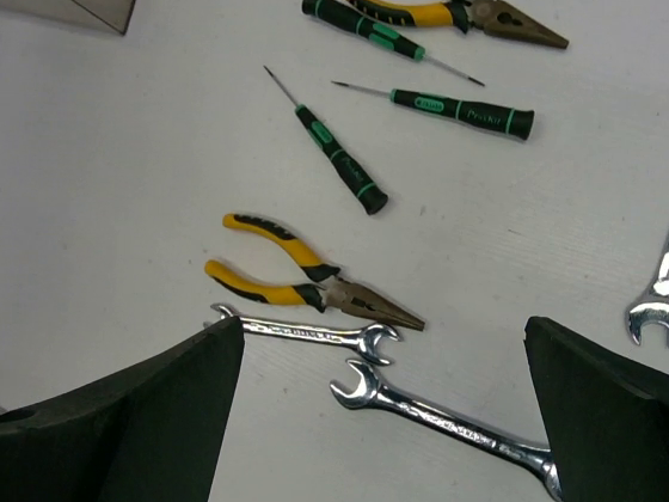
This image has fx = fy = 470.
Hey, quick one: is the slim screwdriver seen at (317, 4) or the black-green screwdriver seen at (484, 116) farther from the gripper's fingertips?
slim screwdriver

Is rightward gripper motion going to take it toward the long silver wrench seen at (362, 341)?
No.

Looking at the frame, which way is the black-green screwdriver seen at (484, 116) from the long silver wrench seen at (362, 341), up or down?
up

